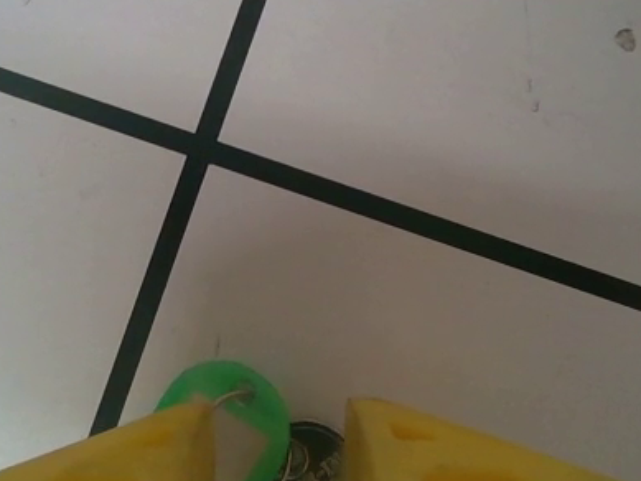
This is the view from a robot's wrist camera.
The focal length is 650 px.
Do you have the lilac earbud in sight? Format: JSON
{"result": false}
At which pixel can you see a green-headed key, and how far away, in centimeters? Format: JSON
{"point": [229, 434], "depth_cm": 10.8}
